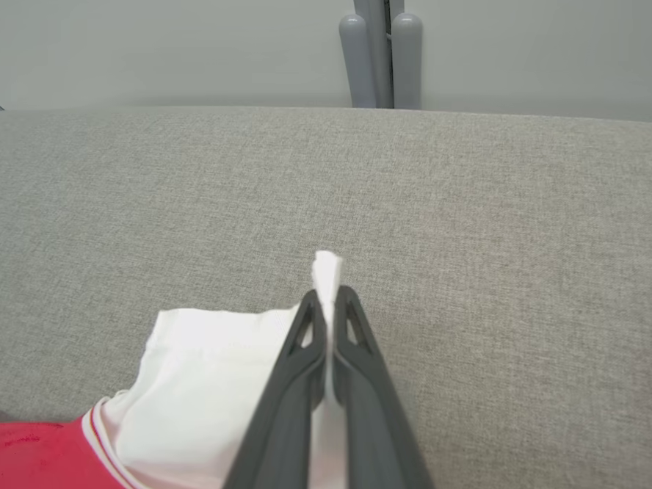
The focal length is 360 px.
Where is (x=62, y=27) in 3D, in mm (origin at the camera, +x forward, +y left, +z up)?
(591, 456, 376)

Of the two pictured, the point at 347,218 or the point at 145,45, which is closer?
the point at 347,218

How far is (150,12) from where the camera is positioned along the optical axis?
0.52m

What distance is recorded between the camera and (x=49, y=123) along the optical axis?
0.37m

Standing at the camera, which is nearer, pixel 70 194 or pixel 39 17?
pixel 70 194

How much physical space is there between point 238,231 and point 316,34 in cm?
38.3

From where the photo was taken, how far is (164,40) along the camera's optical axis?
0.57 m

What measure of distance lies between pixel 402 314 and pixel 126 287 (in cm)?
17.2

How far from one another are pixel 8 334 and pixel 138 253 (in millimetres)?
99

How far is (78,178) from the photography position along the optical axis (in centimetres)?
30.5

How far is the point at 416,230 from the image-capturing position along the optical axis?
0.21 m

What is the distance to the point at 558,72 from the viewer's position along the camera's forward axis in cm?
45.0

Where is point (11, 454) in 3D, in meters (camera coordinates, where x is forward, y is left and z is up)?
(0.176, 0.160, -0.107)

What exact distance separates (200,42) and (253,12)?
0.392 feet

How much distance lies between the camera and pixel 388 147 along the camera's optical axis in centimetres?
25.7

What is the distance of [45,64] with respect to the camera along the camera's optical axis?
68.5 cm

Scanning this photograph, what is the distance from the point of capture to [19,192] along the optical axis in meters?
0.31

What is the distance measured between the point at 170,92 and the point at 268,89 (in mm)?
214

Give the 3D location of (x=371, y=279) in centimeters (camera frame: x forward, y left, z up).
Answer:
(20.2, -2.5, -1.9)

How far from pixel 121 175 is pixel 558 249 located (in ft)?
1.04

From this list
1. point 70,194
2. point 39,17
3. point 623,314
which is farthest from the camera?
point 39,17

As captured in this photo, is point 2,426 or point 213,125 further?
point 213,125

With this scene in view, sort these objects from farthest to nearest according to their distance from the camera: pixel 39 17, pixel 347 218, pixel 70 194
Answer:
pixel 39 17 > pixel 70 194 > pixel 347 218
